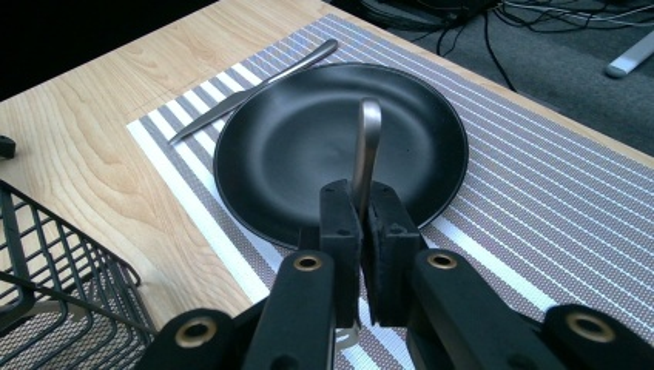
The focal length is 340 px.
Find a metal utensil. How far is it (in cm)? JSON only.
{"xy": [202, 119], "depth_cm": 35.1}
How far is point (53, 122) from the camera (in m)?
0.382
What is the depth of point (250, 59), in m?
0.415
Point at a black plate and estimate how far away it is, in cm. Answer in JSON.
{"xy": [287, 142], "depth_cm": 31.2}
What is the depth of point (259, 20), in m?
0.466
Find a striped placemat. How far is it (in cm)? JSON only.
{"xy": [546, 221], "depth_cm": 25.0}
